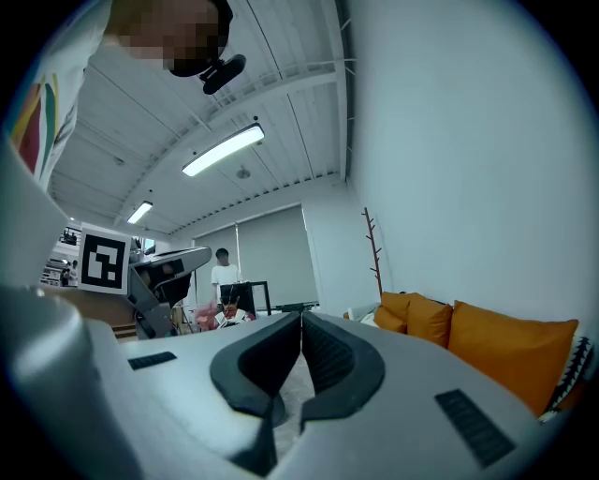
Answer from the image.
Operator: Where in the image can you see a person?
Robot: (223, 277)
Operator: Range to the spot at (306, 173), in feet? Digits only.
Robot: 9.6
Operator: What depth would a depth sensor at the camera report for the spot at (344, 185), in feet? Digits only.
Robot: 9.7
